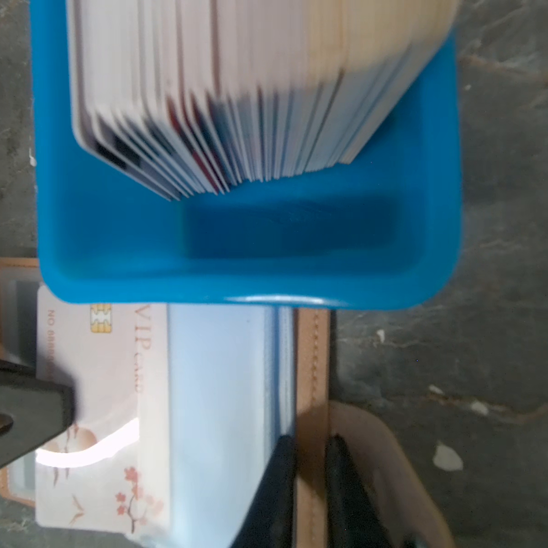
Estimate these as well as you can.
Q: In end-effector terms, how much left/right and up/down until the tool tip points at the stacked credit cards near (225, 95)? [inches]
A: 0.6 in to the left, then 3.5 in up.
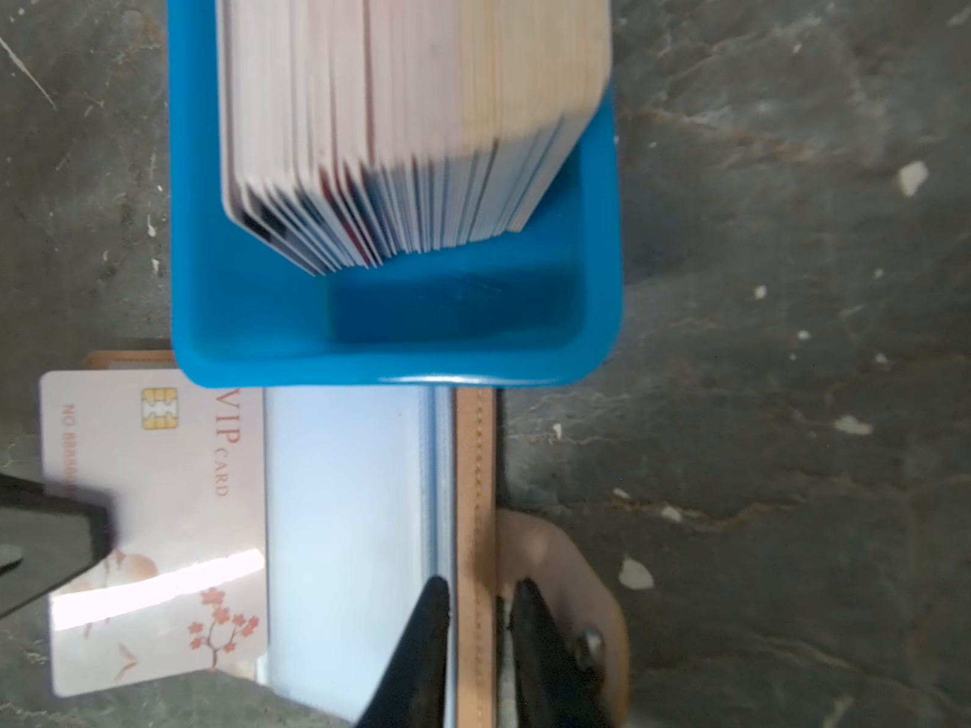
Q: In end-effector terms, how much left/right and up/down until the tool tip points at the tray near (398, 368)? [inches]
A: 0.7 in to the left, then 2.1 in up.
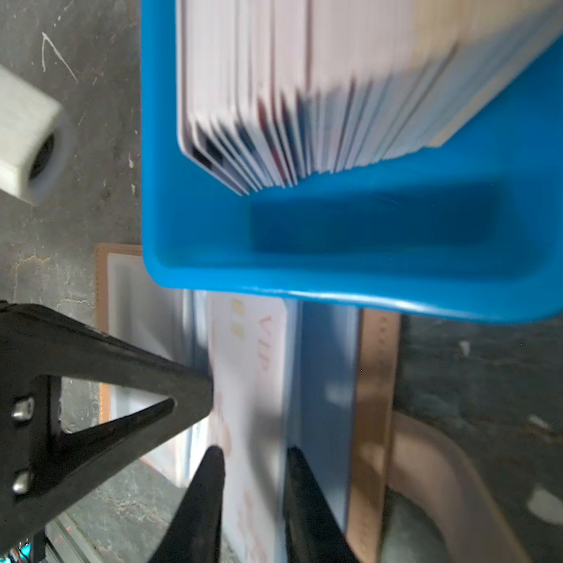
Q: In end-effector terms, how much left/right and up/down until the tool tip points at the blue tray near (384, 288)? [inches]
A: 0.9 in to the right, then 2.5 in up.
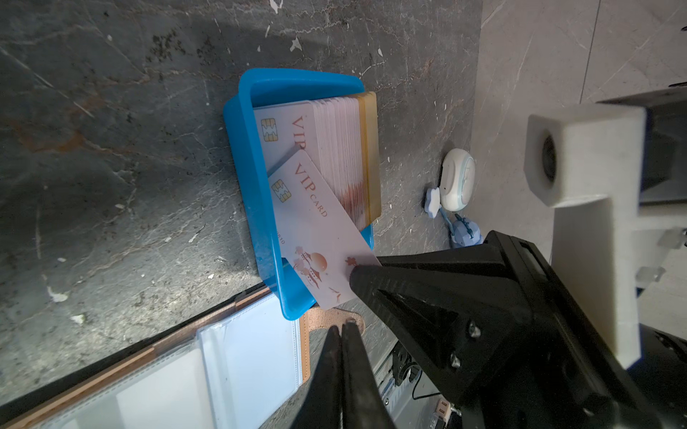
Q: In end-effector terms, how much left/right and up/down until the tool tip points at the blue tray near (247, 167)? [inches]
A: 1.9 in to the left, then 1.9 in up.
